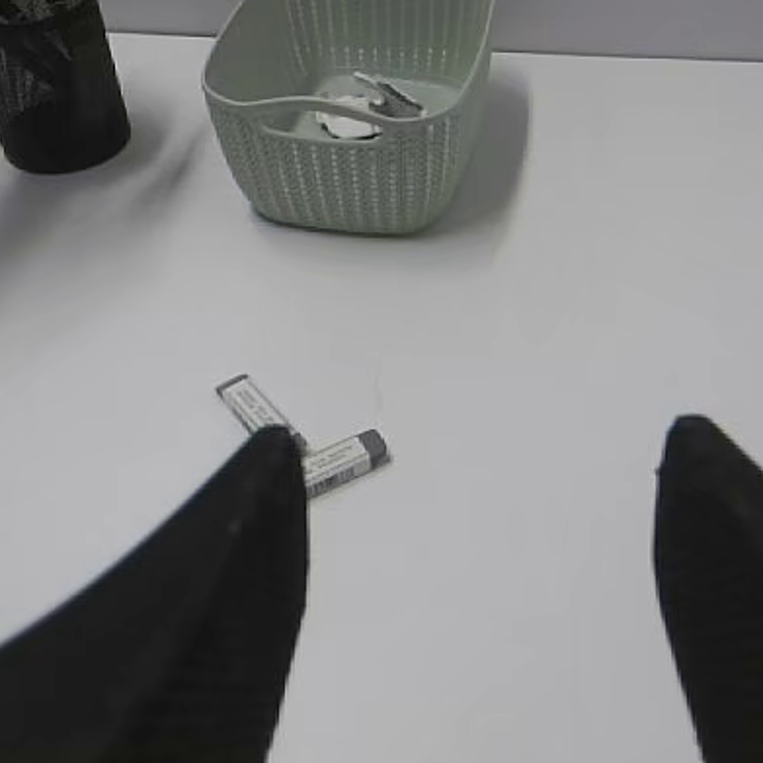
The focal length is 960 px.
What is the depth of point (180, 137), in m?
0.630
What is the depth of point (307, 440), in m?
0.452
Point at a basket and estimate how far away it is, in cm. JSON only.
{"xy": [324, 18], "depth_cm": 66.2}
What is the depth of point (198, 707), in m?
0.080
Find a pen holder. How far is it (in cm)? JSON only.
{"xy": [30, 24], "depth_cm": 53.2}
